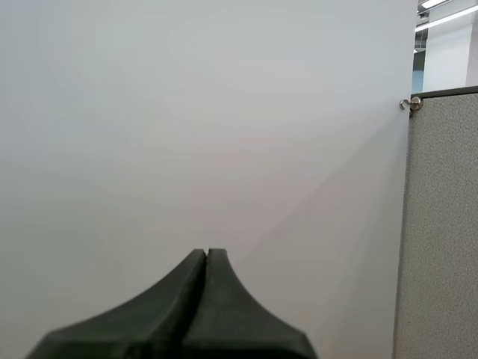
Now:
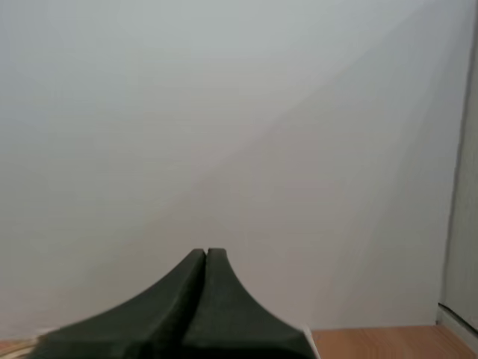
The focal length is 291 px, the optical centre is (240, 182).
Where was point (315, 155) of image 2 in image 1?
[268, 299]
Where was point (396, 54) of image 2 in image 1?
[341, 187]
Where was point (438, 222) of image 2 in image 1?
[388, 328]
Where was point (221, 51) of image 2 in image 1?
[153, 217]
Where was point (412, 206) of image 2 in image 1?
[364, 321]
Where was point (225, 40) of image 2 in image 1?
[156, 205]
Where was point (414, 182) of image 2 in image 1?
[364, 300]
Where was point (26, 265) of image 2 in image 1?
out of view
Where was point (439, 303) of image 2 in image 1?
out of view
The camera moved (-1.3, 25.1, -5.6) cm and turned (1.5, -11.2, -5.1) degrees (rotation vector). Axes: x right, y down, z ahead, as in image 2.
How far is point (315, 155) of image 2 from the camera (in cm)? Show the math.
Match in image 1: (268, 299)
Lens distortion: small
Corrected for the turn = (268, 299) rotated by (-1.5, 11.2, 5.1) degrees = (316, 317)
Shift in y = 317 - 155 = 162 px
Pixels from centre = 317 - 182 = 135 px
Depth = (focal length * move down - pixels from centre * move ahead) / shift = (291 * 25.1 - 135 * (-5.6)) / 162 = (7304.1 - (-756)) / 162 = 8060.1 / 162 = 49.8 cm
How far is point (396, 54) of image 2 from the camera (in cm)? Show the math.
Match in image 1: (341, 187)
Lens distortion: small
Corrected for the turn = (341, 187) rotated by (-1.5, 11.2, 5.1) degrees = (409, 208)
Shift in y = 208 - 54 = 154 px
Pixels from centre = 208 - 182 = 26 px
Depth = (focal length * move down - pixels from centre * move ahead) / shift = (291 * 25.1 - 26 * (-5.6)) / 154 = (7304.1 - (-145.6)) / 154 = 7449.7 / 154 = 48.4 cm
